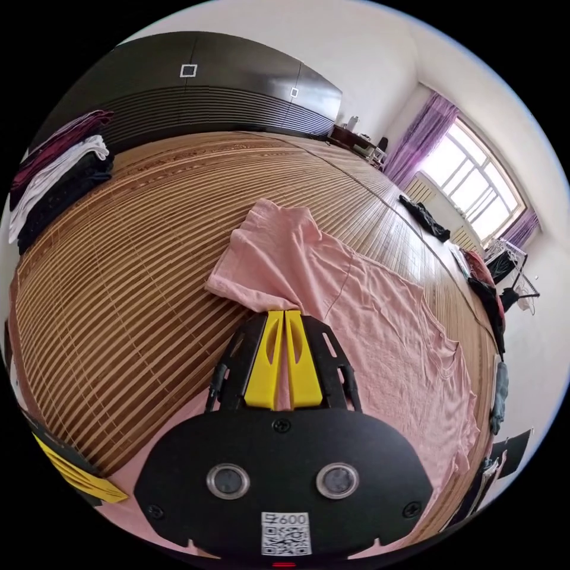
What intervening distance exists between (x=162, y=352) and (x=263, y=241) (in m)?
0.18

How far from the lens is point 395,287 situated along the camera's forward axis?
0.29 meters

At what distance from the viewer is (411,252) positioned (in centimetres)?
41.4

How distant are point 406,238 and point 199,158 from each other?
2.134 feet

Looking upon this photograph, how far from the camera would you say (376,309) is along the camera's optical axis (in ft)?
0.81

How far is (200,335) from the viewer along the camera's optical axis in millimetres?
154

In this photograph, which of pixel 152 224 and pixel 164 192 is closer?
pixel 152 224

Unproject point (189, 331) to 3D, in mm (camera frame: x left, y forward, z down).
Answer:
(97, 151, 40)

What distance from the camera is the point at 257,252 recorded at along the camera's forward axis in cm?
20.3

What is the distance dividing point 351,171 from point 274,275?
786mm

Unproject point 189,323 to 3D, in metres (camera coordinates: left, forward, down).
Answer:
(0.099, 0.155, 0.032)

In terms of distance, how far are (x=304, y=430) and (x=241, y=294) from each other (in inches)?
5.58

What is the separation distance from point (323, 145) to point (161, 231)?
130.3cm

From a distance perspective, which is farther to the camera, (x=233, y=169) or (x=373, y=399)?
(x=233, y=169)

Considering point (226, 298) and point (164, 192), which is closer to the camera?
point (226, 298)

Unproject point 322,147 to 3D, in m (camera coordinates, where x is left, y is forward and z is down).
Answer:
(-0.243, 0.826, -0.932)

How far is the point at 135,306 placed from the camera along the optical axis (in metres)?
0.14

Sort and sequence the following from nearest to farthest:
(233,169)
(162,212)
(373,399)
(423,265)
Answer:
1. (373,399)
2. (162,212)
3. (233,169)
4. (423,265)

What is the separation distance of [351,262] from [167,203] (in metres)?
0.33

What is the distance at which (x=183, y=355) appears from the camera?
138 millimetres

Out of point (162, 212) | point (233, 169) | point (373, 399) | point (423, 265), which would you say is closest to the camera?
point (373, 399)

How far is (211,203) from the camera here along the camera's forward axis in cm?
24.4

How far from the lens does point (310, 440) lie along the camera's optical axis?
0.127 ft
